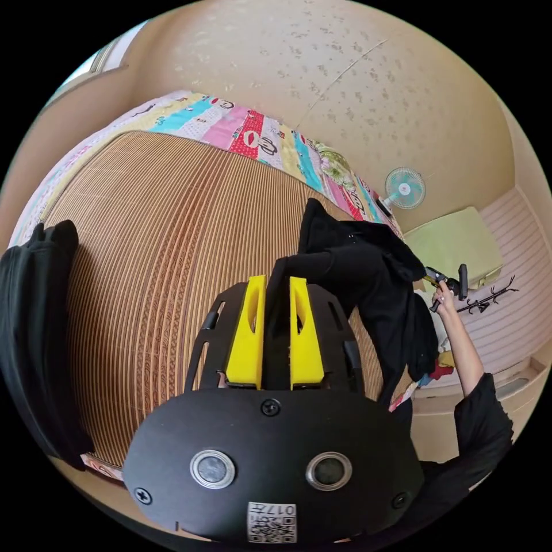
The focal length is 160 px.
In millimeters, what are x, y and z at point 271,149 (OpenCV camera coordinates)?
(-27, -573, 573)

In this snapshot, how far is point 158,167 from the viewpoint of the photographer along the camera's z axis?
0.278 metres

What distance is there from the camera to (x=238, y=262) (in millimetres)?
306

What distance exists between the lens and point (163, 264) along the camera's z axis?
234 millimetres

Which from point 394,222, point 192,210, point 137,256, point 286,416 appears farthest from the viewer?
point 394,222

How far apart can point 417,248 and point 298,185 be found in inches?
81.58

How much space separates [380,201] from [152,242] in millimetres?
1587

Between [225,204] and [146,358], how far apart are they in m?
0.340

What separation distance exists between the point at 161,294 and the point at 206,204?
213mm

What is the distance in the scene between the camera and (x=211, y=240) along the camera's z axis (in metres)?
0.295

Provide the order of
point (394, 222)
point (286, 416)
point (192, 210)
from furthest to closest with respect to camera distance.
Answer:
1. point (394, 222)
2. point (192, 210)
3. point (286, 416)

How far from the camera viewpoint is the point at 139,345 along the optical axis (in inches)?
6.92

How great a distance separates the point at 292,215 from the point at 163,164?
15.16 inches

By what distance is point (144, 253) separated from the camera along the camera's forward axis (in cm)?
22.0

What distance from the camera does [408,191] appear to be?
3.123 ft

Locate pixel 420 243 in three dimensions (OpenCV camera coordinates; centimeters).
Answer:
(186.6, -50.0, 161.6)

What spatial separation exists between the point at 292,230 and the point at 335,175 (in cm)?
75.2

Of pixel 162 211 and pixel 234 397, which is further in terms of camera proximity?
pixel 162 211

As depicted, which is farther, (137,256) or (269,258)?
(269,258)

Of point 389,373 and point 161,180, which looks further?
point 389,373

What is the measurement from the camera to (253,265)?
32.1 centimetres

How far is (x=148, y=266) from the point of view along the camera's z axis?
0.719 ft

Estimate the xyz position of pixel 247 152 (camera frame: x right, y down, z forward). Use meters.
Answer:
(-0.108, -0.459, 0.469)
